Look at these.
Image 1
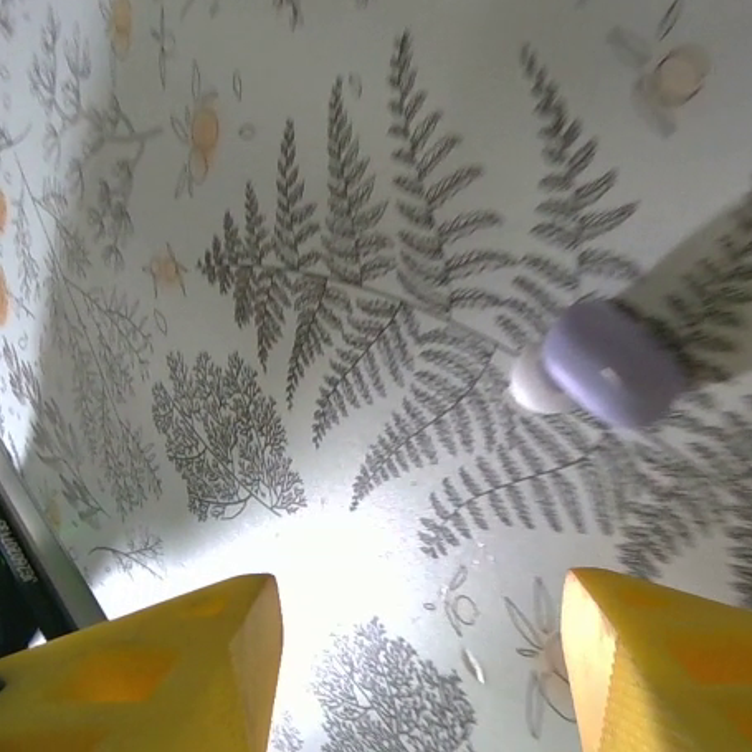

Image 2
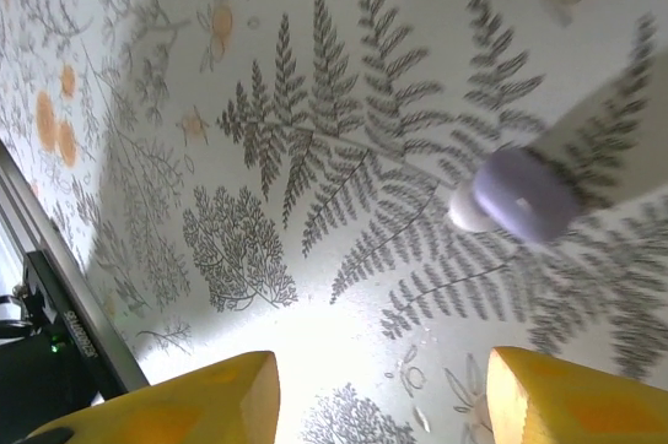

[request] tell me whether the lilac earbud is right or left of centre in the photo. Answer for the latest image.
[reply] Right
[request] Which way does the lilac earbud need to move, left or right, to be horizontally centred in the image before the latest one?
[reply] Left
